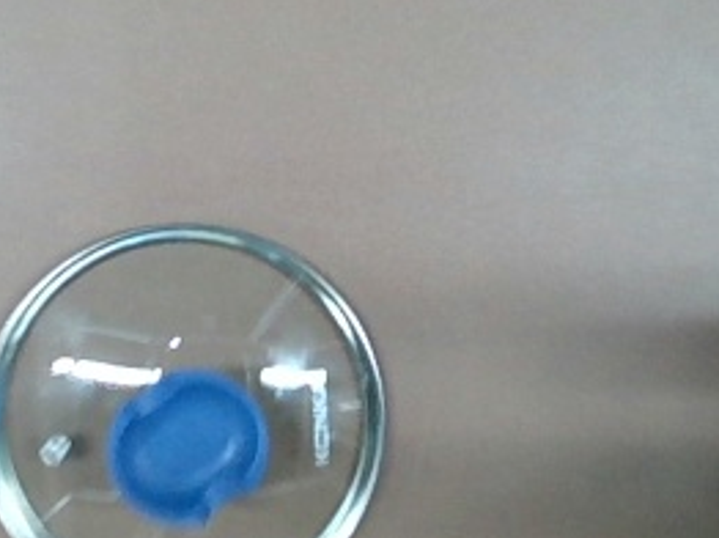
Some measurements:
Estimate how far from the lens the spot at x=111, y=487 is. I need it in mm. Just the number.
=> 447
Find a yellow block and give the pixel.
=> No yellow block visible.
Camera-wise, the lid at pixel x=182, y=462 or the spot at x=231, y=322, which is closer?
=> lid at pixel x=182, y=462
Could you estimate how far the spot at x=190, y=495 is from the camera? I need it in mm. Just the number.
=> 392
